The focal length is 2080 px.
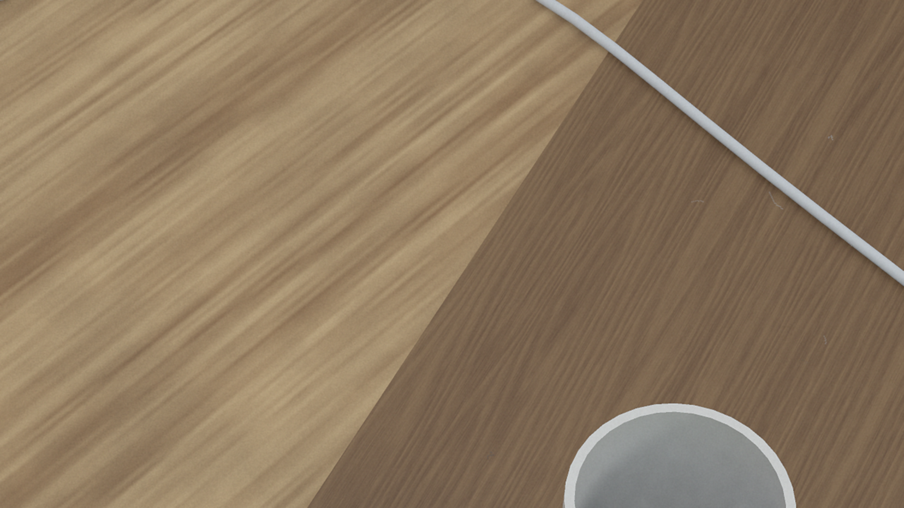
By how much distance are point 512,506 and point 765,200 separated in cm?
17.1

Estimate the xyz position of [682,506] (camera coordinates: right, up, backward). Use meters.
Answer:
(0.077, -0.084, -0.693)

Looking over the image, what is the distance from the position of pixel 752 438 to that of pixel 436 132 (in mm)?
246

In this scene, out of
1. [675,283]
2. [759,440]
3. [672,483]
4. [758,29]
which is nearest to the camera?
[759,440]

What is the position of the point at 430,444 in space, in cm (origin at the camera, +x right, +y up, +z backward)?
(-0.8, -6.9, -75.6)

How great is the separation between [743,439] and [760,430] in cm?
12.1

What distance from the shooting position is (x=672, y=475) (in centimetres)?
67.8

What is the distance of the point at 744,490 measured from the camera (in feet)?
2.172

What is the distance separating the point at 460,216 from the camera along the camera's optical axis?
81.6 centimetres

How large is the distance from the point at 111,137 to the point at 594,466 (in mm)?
282

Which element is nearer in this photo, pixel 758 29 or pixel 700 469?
pixel 700 469

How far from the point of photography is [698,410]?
0.646m

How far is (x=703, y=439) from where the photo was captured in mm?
655

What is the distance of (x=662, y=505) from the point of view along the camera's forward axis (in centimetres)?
69.5

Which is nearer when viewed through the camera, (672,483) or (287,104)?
(672,483)

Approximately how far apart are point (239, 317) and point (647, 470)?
7.41 inches

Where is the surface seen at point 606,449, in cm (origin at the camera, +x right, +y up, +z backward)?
(4.8, -6.1, -65.0)

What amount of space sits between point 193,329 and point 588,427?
0.153 m

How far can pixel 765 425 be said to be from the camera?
76.3 centimetres

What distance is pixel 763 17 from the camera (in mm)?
878

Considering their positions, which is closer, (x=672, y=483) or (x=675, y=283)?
(x=672, y=483)

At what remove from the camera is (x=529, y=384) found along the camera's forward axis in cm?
77.1

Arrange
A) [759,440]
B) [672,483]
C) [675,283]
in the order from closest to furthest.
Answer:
[759,440] < [672,483] < [675,283]
